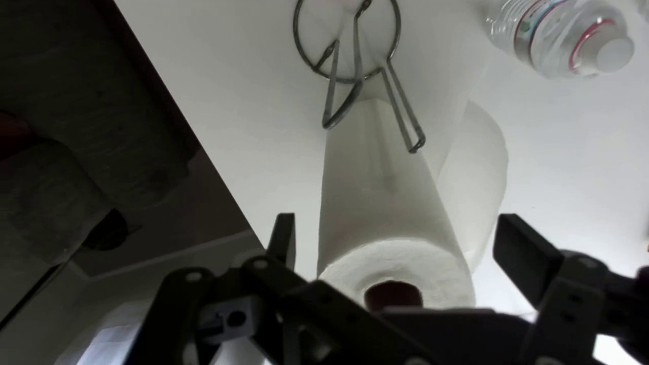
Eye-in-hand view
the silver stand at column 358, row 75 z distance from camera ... 0.462 metres
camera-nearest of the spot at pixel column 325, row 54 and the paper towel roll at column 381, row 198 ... The paper towel roll at column 381, row 198
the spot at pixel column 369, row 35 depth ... 0.444 metres
